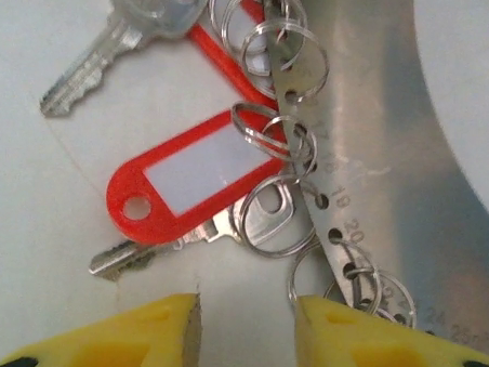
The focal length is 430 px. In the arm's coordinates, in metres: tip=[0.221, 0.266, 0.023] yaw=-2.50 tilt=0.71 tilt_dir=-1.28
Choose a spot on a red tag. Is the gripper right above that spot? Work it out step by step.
Red tag: at (192, 174)
Going straight down, the gripper lands at: (236, 308)
Gap right in the image ≈ -0.012 m
Gap up in the image ≈ 0.032 m
Image right, in the arm's axes = (cos(yaw), sin(yaw)) = (cos(-2.50), sin(-2.50)) = (-0.801, -0.598)
Image up, in the arm's axes = (-sin(yaw), cos(yaw)) = (0.598, -0.801)
Move = gap right · image right + gap up · image up = -0.012 · (-0.801, -0.598) + 0.032 · (0.598, -0.801) = (0.029, -0.018) m
New position = tip + move = (0.221, 0.266) + (0.029, -0.018) = (0.250, 0.248) m
Length of the move = √(0.029² + (-0.018)²) = 0.034 m
Lined up (within 0.02 m)? 0.034 ≥ 0.02, so no
